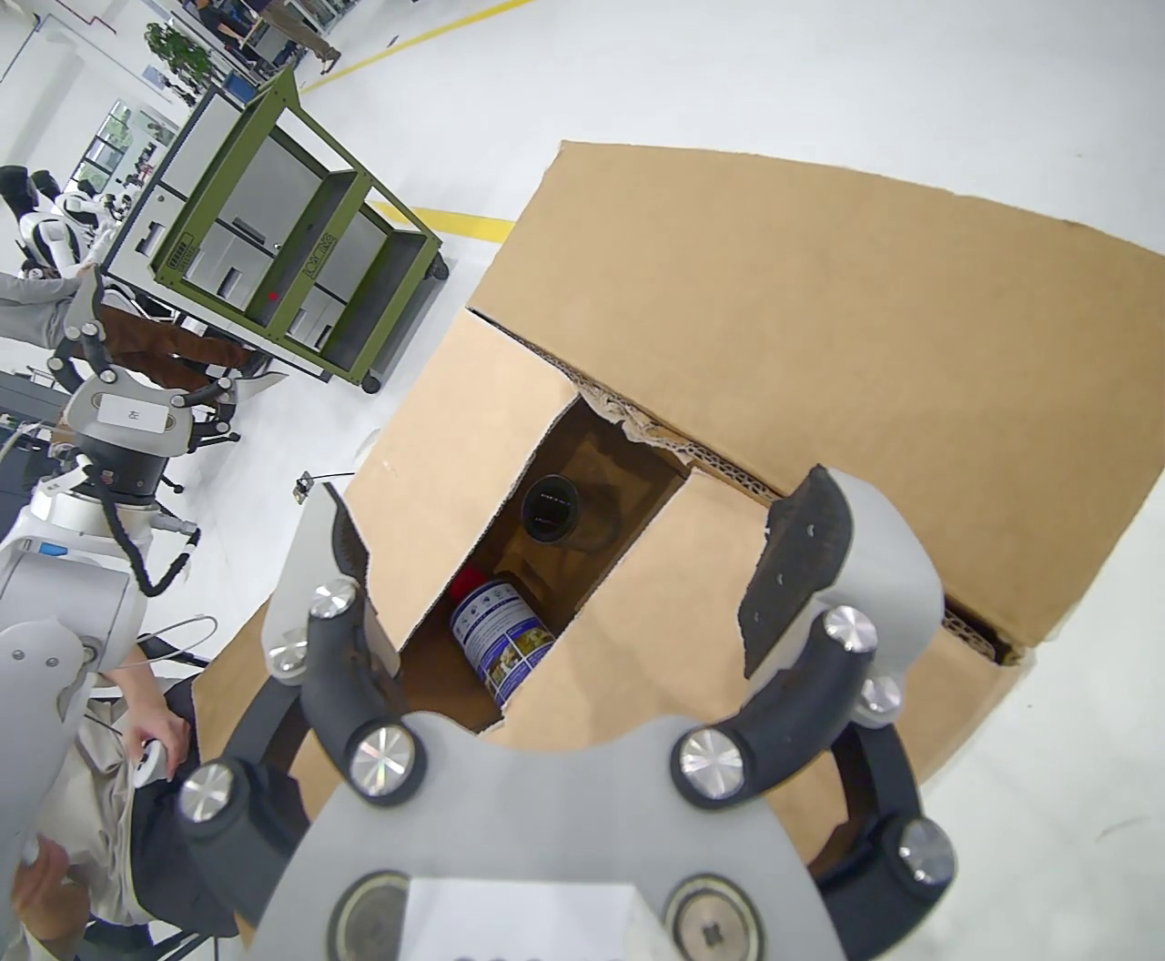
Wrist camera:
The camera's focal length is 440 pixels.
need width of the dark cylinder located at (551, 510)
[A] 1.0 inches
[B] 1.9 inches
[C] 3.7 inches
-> B
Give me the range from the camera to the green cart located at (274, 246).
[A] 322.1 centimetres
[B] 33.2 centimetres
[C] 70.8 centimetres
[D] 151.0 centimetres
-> D
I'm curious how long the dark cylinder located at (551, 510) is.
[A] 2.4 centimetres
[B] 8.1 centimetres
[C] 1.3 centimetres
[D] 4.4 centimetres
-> B
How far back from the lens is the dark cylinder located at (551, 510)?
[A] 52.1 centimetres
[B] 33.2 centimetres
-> B
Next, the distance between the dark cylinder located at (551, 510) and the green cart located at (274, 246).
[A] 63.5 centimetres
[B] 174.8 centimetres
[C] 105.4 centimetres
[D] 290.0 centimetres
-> B
